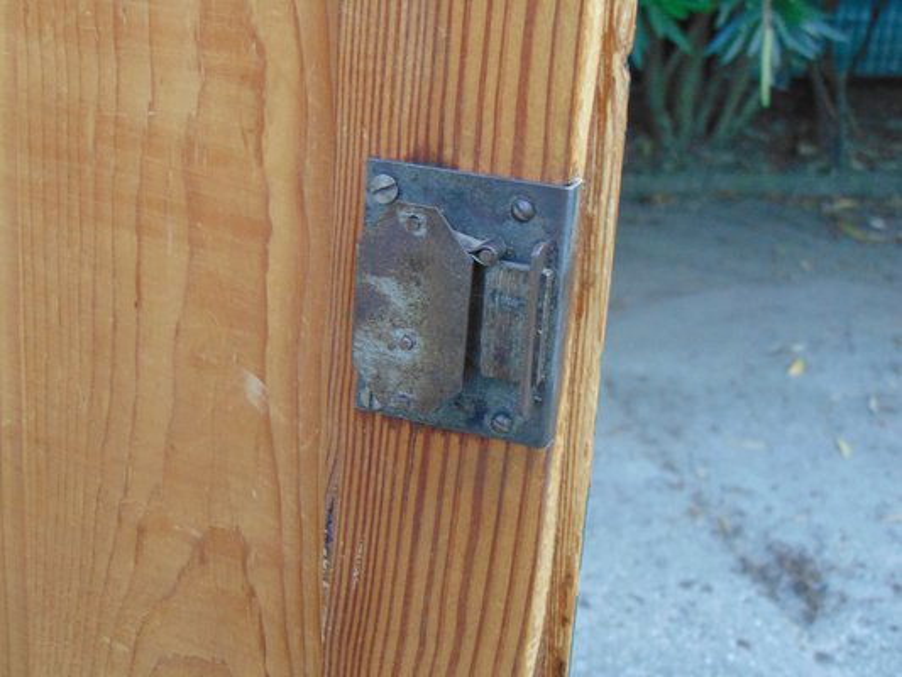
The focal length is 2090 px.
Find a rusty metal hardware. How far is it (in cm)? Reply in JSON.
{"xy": [462, 298], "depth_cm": 78.1}
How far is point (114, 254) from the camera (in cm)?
90.8
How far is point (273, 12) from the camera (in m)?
0.830
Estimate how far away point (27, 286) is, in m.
0.944
